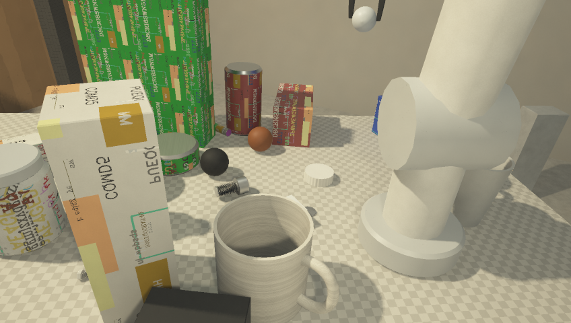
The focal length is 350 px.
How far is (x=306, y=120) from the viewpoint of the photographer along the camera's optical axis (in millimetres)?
604

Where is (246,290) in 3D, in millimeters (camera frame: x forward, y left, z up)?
(299, 33, -109)

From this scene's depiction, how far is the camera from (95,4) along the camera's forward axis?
0.521 metres

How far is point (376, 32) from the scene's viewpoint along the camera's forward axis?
2671 mm

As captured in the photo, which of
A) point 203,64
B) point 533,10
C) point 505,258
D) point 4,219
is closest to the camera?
point 533,10

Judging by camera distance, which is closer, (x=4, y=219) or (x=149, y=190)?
(x=149, y=190)

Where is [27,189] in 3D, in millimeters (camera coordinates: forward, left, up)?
(357, 261, -28)

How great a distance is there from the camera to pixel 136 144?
0.797 feet

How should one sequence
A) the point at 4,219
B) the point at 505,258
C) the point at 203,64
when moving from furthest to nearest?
the point at 203,64, the point at 505,258, the point at 4,219

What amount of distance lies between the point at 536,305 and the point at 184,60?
1.767 feet

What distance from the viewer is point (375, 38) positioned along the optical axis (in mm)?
2695

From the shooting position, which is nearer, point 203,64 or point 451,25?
point 451,25

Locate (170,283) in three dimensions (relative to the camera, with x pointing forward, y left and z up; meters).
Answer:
(0.319, 0.104, -0.111)

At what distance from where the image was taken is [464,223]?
46.1 cm

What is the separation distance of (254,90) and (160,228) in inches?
14.91

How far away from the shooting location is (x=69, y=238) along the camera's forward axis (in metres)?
0.411

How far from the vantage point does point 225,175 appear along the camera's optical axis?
1.770 ft

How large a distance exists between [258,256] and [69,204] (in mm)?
207

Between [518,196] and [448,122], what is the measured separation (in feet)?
1.047

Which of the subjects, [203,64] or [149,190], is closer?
[149,190]

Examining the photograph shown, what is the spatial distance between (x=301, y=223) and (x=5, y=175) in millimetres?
290

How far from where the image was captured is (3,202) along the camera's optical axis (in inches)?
13.64

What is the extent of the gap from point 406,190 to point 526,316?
0.556 feet
